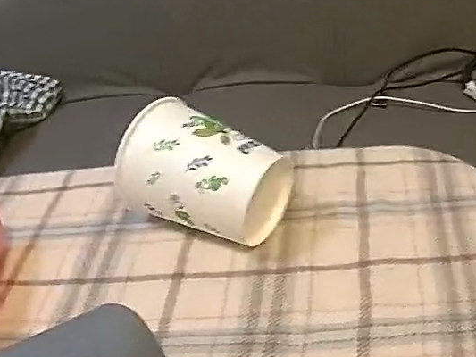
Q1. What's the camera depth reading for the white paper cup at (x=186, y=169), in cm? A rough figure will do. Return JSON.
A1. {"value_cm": 28}

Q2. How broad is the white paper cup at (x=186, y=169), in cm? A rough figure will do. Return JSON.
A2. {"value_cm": 6}

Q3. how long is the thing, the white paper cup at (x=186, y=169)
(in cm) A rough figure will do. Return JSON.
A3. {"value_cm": 10}

